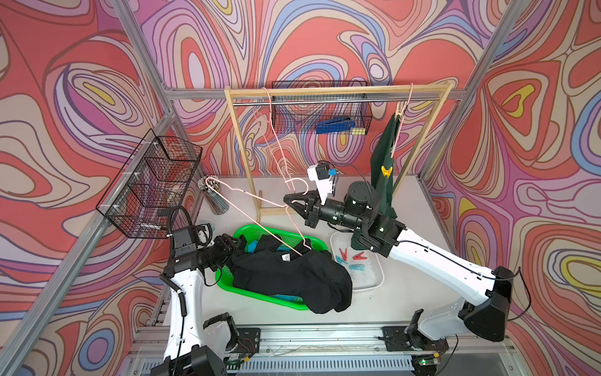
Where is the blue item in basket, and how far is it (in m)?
(329, 126), 0.836 m
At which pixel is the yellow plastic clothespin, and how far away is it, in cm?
(387, 172), 64.5 cm
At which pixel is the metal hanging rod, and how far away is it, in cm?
(311, 102), 63.2 cm
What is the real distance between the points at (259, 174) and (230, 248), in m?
0.627
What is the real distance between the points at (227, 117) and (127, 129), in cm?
39.2
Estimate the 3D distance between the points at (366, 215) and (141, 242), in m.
0.778
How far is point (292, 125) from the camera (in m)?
1.043
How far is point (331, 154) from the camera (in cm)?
117.7
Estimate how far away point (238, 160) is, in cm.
119.3
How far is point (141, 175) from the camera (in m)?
0.750
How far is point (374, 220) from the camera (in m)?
0.540
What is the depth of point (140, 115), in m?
0.797
